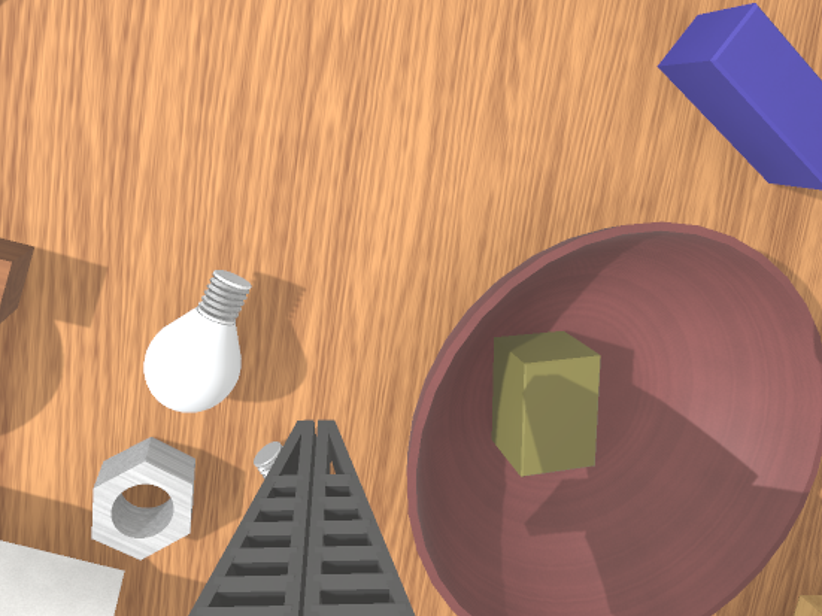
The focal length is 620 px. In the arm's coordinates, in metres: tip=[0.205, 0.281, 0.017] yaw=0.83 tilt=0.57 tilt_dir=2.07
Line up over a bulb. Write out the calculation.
Bulb: at (199, 349)
Spot straight below the gripper: (278, 285)
Offset right in the picture ~ -0.027 m
Offset up in the picture ~ -0.012 m
Picture right, in the arm's axes = (cos(yaw), sin(yaw)) = (cos(0.83), sin(0.83)) = (0.675, 0.738)
Picture up, in the arm's axes = (-sin(yaw), cos(yaw)) = (-0.738, 0.675)
Move = offset right * picture right + offset up * picture up = -0.027 * (0.675, 0.738) + (-0.012) * (-0.738, 0.675) = (-0.009, -0.028) m
Target = tip + move = (0.205, 0.281) + (-0.009, -0.028) = (0.196, 0.253) m
Length of the move = sqrt((-0.009)**2 + (-0.028)**2) = 0.029 m
Lined up already (within 0.02 m)? 0.029 >= 0.02, so no
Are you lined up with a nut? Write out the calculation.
Nut: at (136, 521)
Spot straight below the gripper: (278, 285)
Offset right in the picture ~ -0.055 m
Offset up in the picture ~ -0.081 m
Picture right, in the arm's axes = (cos(yaw), sin(yaw)) = (cos(0.83), sin(0.83)) = (0.675, 0.738)
Picture up, in the arm's axes = (-sin(yaw), cos(yaw)) = (-0.738, 0.675)
Move = offset right * picture right + offset up * picture up = -0.055 * (0.675, 0.738) + (-0.081) * (-0.738, 0.675) = (0.023, -0.095) m
Target = tip + move = (0.205, 0.281) + (0.023, -0.095) = (0.228, 0.186) m
Length of the move = sqrt(0.023**2 + (-0.095)**2) = 0.098 m
Lined up (within 0.02 m)? 0.098 >= 0.02, so no
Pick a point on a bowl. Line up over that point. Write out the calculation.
Bowl: at (667, 434)
Spot straight below the gripper: (278, 285)
Offset right in the picture ~ 0.161 m
Offset up in the picture ~ -0.075 m
Picture right, in the arm's axes = (cos(yaw), sin(yaw)) = (cos(0.83), sin(0.83)) = (0.675, 0.738)
Picture up, in the arm's axes = (-sin(yaw), cos(yaw)) = (-0.738, 0.675)
Move = offset right * picture right + offset up * picture up = 0.161 * (0.675, 0.738) + (-0.075) * (-0.738, 0.675) = (0.164, 0.068) m
Target = tip + move = (0.205, 0.281) + (0.164, 0.068) = (0.369, 0.349) m
Length of the move = sqrt(0.164**2 + 0.068**2) = 0.178 m
Lined up already (within 0.02 m)? 0.178 >= 0.02, so no
